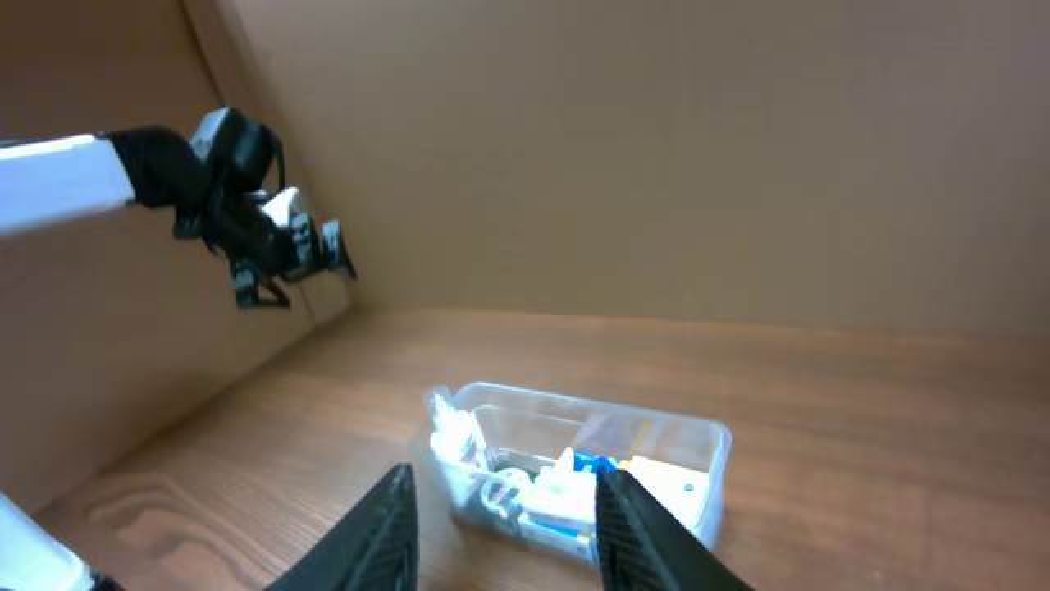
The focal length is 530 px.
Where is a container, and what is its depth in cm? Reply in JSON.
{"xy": [522, 445], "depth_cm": 67.7}
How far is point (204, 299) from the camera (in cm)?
103.1
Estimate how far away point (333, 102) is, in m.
1.030
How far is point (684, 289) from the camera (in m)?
0.853
